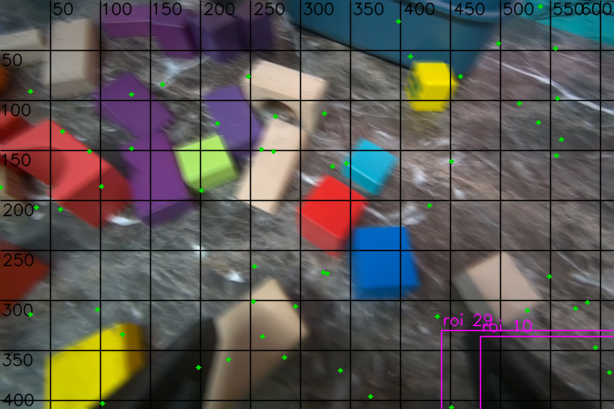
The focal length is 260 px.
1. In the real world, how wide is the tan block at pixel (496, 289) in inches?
1.4 inches, roughly.
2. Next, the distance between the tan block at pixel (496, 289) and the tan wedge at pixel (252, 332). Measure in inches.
roughly 5.0 inches
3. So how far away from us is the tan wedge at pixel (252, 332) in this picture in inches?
I'd estimate 4.4 inches.
